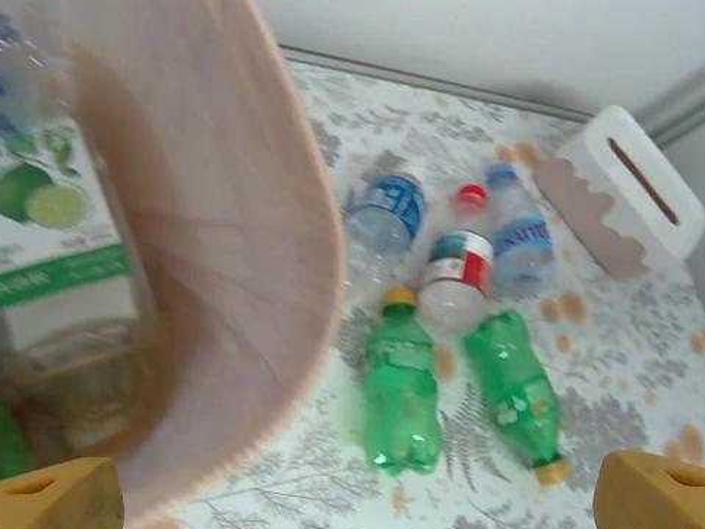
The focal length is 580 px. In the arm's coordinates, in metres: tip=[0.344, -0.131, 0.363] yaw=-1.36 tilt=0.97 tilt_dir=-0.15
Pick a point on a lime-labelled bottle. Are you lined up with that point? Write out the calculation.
Lime-labelled bottle: at (46, 225)
Spot straight below the gripper: (119, 523)
Error right in the picture ≈ -0.068 m
Error up in the picture ≈ 0.113 m
Picture right, in the arm's axes = (cos(yaw), sin(yaw)) = (cos(-1.36), sin(-1.36)) = (0.209, -0.978)
Picture up, in the arm's axes = (-sin(yaw), cos(yaw)) = (0.978, 0.209)
Move = error right * picture right + error up * picture up = -0.068 * (0.209, -0.978) + 0.113 * (0.978, 0.209) = (0.096, 0.090) m
Target = tip + move = (0.344, -0.131) + (0.096, 0.090) = (0.440, -0.041) m
Distance to move = sqrt(0.096^2 + 0.090^2) = 0.132 m
Lined up (within 0.02 m)? 0.132 >= 0.02, so no
